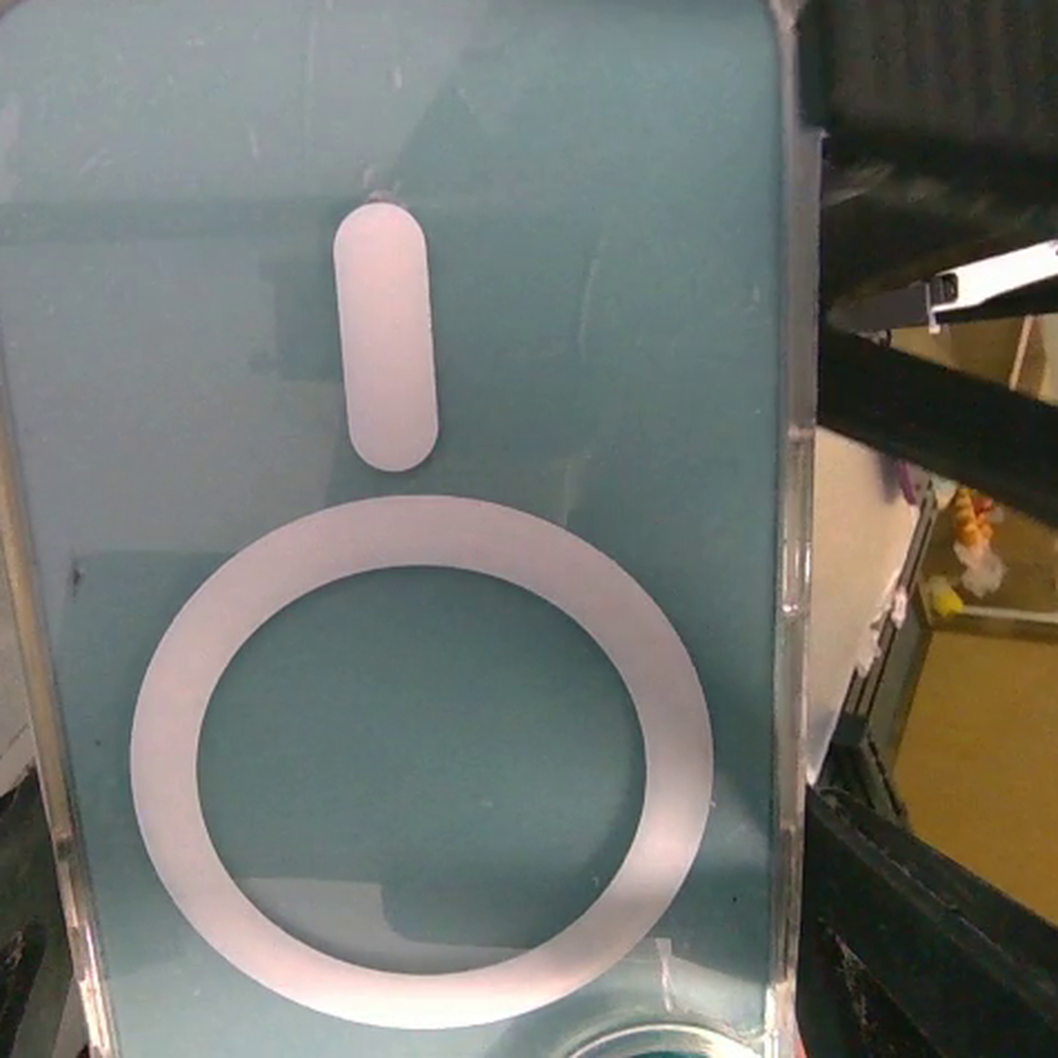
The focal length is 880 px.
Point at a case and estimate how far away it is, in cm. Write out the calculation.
Location: (418, 741)
Edge pixels: (3, 524), (807, 524)
Apparent span = 807 - 3 = 804 px
Real span ≈ 7.6 cm
Depth = focal length · real span / apparent span = 880 · 7.6 / 804 = 8.3 cm
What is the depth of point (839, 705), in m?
0.712
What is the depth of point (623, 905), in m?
0.090
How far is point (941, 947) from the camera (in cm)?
7.0
